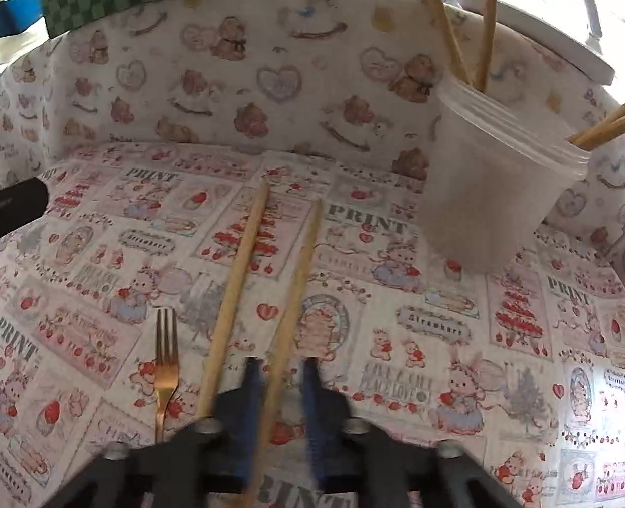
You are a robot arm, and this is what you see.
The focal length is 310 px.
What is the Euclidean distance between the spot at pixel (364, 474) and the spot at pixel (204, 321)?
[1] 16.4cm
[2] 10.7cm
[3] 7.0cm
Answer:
2
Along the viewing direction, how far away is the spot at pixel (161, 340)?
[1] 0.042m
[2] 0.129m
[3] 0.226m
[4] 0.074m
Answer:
2
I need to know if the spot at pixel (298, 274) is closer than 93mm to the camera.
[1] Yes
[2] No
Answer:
2
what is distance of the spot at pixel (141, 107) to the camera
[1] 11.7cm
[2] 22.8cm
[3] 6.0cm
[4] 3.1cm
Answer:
2
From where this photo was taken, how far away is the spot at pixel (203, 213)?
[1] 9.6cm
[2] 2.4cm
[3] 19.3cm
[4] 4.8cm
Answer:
3
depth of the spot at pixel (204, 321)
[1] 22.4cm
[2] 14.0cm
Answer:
2
